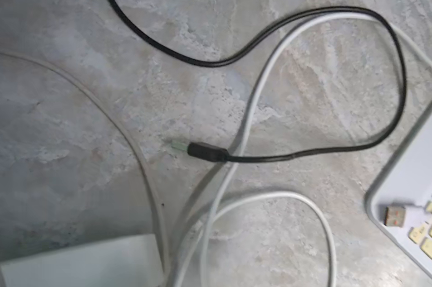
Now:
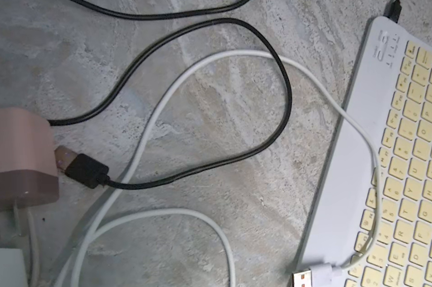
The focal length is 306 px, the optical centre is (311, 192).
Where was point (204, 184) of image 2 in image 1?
[306, 169]
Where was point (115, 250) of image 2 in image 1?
[229, 234]
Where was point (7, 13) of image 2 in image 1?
out of view
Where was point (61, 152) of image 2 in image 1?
[175, 137]
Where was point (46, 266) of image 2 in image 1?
[169, 250]
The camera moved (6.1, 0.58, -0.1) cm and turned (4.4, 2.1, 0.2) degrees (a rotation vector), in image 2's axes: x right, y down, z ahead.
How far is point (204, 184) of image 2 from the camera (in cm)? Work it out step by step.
In image 1: (306, 169)
Lens distortion: small
With the camera's turn undone = (306, 169) rotated by (-4.4, -2.1, -0.2) degrees = (295, 193)
Shift in x = 295 - 204 = 91 px
Pixels from centre = 295 - 311 = -16 px
Depth = (focal length * move right - pixels from centre * move ahead) / shift = (306 * 6.1 - (-16) * (-0.1)) / 91 = (1866.6 - 1.6) / 91 = 1865 / 91 = 20.5 cm
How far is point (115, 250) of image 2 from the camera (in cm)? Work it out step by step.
In image 1: (229, 234)
Lens distortion: small, but non-square pixels can throw off triangulation
Depth by eye ~ 18.4 cm
